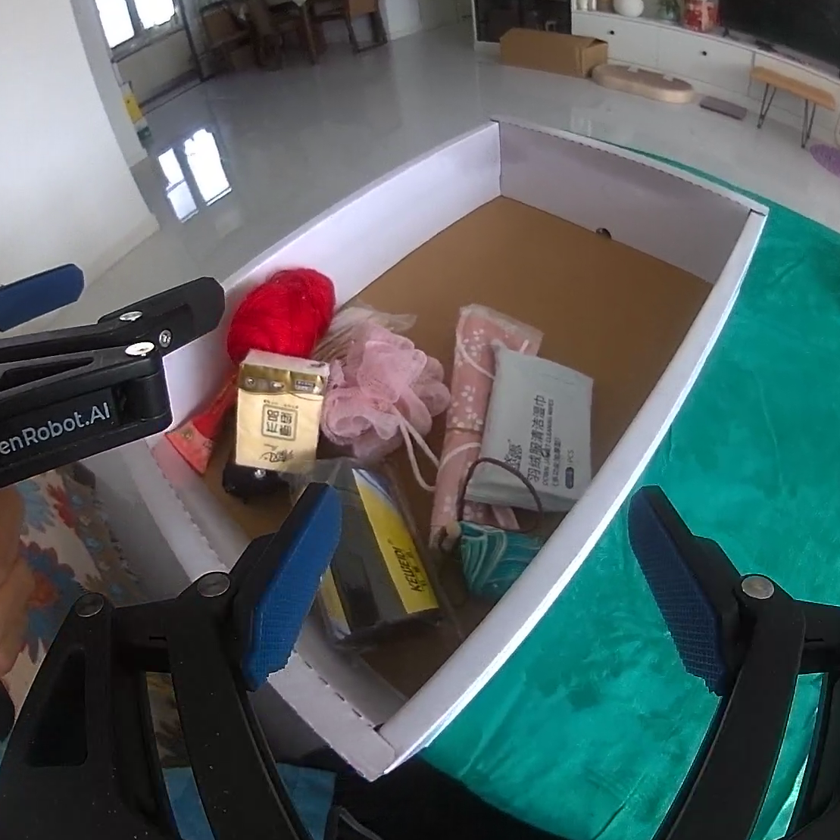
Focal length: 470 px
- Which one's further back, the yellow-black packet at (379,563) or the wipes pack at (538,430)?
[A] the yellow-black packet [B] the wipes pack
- B
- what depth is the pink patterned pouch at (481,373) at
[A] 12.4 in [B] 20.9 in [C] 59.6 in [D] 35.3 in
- A
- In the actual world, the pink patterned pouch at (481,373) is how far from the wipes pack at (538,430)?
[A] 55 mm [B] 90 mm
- A
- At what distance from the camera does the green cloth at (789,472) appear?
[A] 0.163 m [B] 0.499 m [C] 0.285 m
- C
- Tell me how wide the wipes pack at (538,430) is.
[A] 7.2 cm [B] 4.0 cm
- A
